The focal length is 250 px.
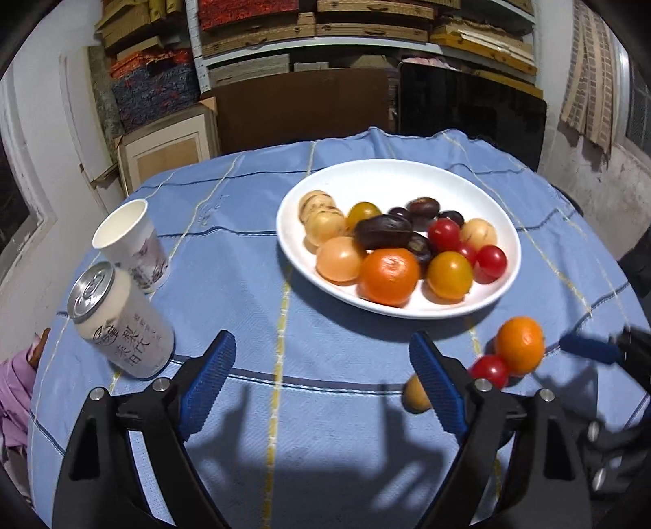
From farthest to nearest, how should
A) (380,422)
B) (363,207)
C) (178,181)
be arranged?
1. (178,181)
2. (363,207)
3. (380,422)

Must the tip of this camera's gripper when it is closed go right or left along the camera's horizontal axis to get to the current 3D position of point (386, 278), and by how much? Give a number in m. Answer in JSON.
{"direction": "right", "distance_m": 0.046}

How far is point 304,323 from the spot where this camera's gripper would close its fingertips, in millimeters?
68

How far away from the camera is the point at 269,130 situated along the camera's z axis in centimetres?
105.0

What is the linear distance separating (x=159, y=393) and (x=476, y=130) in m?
1.430

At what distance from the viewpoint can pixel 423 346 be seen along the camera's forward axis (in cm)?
9.8

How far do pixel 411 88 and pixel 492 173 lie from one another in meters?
0.797

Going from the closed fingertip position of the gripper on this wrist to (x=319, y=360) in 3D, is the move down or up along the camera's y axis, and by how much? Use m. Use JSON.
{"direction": "down", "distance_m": 0.033}

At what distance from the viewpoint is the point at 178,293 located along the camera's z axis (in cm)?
22.7

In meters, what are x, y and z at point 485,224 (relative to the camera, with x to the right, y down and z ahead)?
(0.159, -0.042, 0.203)

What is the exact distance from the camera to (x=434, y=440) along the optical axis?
124 millimetres

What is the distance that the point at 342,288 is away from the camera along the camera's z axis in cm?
20.1

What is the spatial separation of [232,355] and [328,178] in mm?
259

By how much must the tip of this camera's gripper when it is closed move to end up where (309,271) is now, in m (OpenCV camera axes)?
(-0.009, -0.033, 0.058)

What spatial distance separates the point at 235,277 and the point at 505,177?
1.581 feet

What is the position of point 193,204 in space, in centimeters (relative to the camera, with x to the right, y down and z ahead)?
(-20.2, -10.1, 35.0)

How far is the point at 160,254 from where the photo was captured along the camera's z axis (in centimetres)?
22.7

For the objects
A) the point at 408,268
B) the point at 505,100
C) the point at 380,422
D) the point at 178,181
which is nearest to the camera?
the point at 380,422

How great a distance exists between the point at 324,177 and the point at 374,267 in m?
0.178

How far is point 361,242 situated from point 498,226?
17.8 centimetres

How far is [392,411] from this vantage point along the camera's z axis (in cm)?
14.3

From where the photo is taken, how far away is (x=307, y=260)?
21.9 centimetres

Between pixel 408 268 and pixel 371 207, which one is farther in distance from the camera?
pixel 371 207

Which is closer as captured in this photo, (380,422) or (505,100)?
(380,422)

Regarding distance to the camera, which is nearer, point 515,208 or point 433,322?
point 433,322

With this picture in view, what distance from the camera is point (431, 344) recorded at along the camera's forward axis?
3.83 inches

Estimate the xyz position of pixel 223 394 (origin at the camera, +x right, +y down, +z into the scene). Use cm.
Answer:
(-7.3, 9.4, 15.8)
